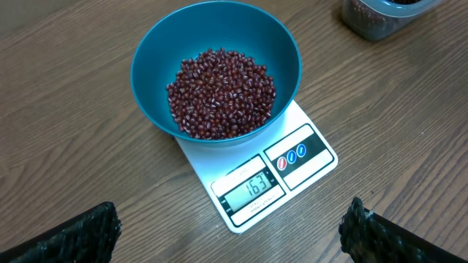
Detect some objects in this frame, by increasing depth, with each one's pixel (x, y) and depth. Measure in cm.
1. red bean: [221, 94], 26.6 cm
2. white digital kitchen scale: [248, 181], 27.1 cm
3. teal bowl: [189, 31], 28.1 cm
4. clear plastic container: [373, 20], 32.1 cm

